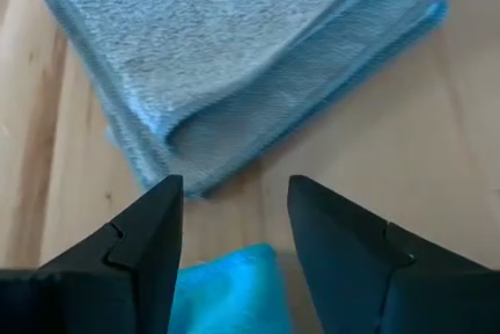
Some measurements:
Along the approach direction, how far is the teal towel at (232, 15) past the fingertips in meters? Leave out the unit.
0.080
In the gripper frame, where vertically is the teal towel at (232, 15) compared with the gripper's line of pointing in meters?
0.046 up
